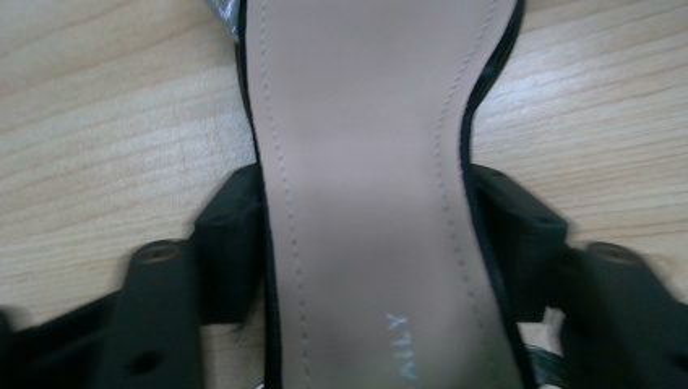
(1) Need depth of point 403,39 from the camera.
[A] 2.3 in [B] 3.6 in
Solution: [B] 3.6 in
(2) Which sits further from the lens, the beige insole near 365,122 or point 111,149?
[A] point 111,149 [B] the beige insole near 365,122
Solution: [A] point 111,149
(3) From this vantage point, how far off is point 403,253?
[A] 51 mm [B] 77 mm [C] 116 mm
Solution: [B] 77 mm
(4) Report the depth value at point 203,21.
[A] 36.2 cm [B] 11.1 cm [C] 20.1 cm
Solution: [B] 11.1 cm
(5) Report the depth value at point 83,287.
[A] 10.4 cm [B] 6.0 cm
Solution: [A] 10.4 cm
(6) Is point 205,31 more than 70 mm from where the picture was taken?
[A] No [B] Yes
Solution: [B] Yes
